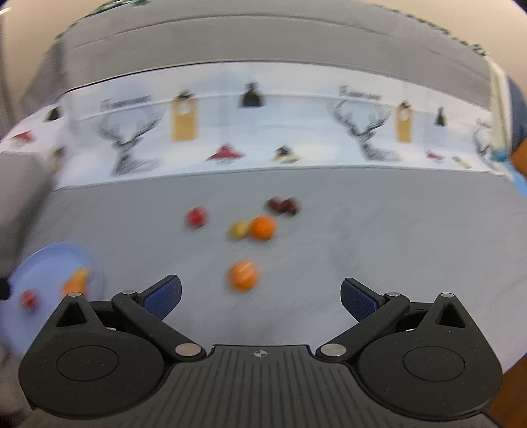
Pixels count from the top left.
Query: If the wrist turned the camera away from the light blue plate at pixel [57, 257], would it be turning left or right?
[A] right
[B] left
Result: [A]
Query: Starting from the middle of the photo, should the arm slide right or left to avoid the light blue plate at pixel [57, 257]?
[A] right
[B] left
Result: [A]
